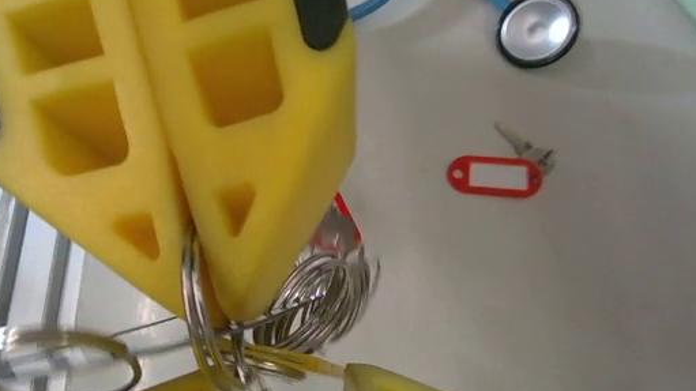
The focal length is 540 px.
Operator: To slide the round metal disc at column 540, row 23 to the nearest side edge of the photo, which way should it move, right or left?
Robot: right
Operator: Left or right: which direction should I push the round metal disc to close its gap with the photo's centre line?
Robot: left
